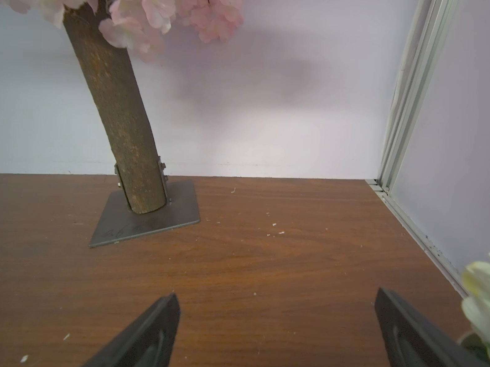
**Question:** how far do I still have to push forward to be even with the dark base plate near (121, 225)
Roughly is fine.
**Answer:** About 20 centimetres.

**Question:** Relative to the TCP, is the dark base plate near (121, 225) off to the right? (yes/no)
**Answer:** No.

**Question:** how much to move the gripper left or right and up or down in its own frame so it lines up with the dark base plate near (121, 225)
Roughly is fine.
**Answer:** Left 23 centimetres; down 11 centimetres.

